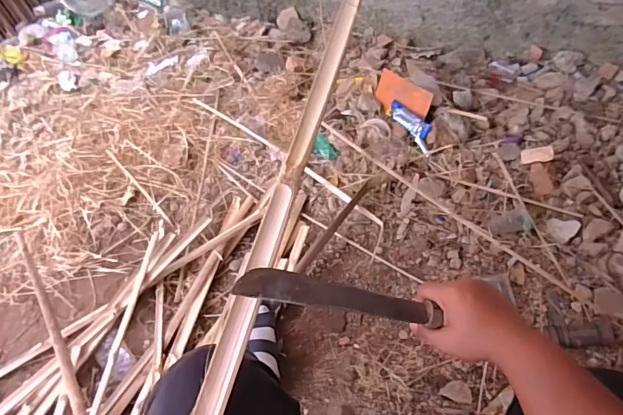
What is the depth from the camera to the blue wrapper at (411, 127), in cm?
118.5
